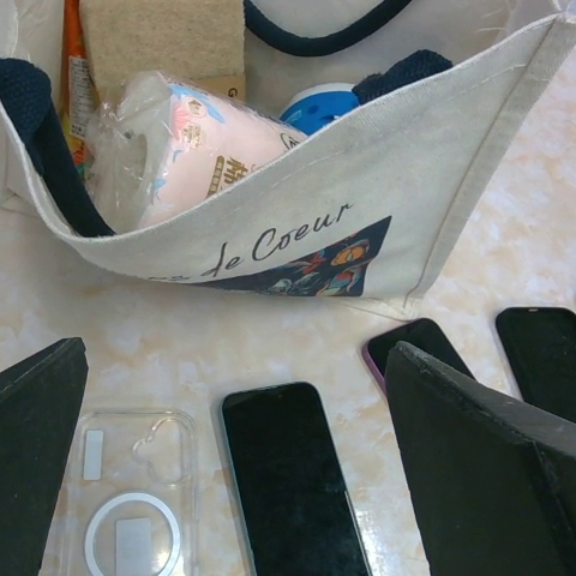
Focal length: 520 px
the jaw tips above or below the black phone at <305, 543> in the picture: above
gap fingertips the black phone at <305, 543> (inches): 8.5
